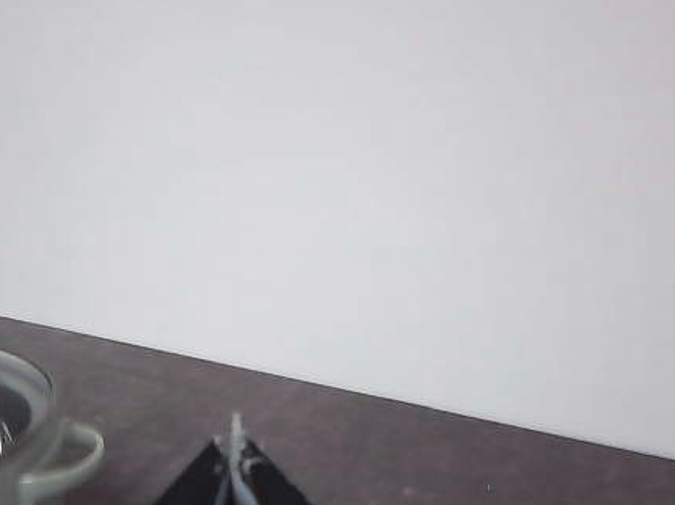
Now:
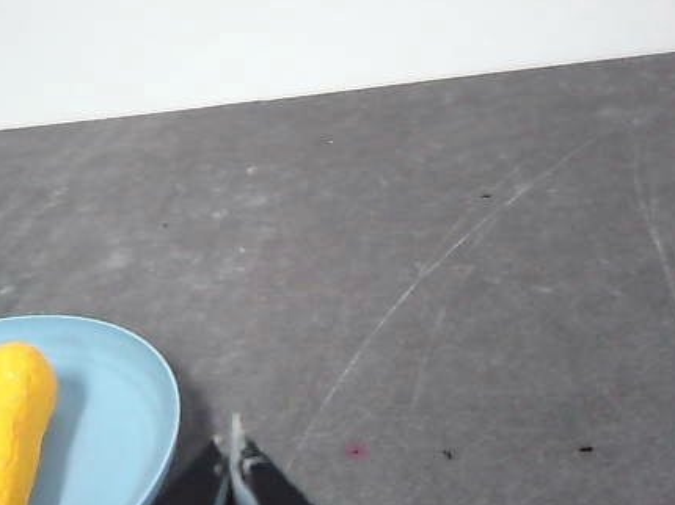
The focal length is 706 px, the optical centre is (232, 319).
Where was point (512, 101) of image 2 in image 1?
[674, 501]
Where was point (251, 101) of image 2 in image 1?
[421, 405]
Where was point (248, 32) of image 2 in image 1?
[435, 351]
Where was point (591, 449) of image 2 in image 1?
out of view
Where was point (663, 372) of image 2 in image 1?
out of view
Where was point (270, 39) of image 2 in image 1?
[453, 363]
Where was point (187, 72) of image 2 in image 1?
[370, 365]
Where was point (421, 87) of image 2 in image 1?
[586, 447]
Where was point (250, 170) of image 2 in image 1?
[406, 491]
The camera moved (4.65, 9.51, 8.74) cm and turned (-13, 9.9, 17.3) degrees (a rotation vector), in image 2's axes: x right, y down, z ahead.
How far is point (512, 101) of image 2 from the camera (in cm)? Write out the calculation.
Match in image 1: (674, 501)
Lens distortion: small
With the camera's turn undone = (674, 501) rotated by (13, -9.9, -17.3) degrees = (524, 223)
Disparity in y = 223 - 101 = 122 px
Pixels from centre = 223 - 319 = -96 px
Depth = (focal length * move down - pixels from centre * move ahead) / disparity = (706 * 9.51 - (-96) * 8.74) / 122 = (6714.06 - (-839.04)) / 122 = 7553.1 / 122 = 61.9 cm
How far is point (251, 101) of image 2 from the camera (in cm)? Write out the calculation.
Match in image 1: (421, 405)
Lens distortion: small
With the camera's turn undone = (421, 405) rotated by (13, -9.9, -17.3) degrees = (289, 205)
Disparity in y = 205 - 101 = 104 px
Pixels from centre = 205 - 319 = -114 px
Depth = (focal length * move down - pixels from centre * move ahead) / disparity = (706 * 9.51 - (-114) * 8.74) / 104 = (6714.06 - (-996.36)) / 104 = 7710.42 / 104 = 74.1 cm
